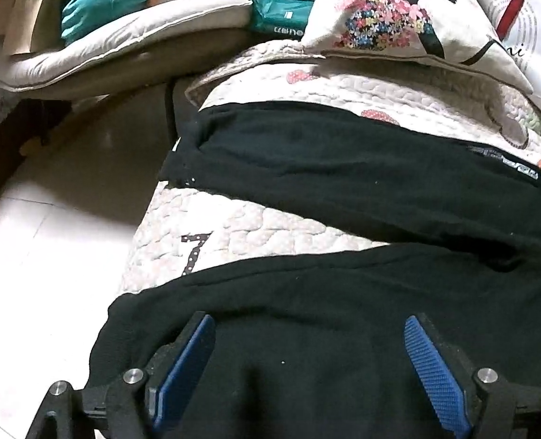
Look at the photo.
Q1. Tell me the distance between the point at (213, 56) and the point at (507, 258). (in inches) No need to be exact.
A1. About 19 inches, straight-line.

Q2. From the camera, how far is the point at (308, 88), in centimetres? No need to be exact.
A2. Approximately 36 centimetres.

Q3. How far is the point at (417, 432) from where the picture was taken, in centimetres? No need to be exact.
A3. Close to 11 centimetres.

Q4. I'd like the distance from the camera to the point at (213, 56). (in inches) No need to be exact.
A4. I'd estimate 17 inches.

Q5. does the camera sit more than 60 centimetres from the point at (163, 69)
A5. nope

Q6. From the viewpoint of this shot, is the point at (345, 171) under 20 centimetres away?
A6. nope

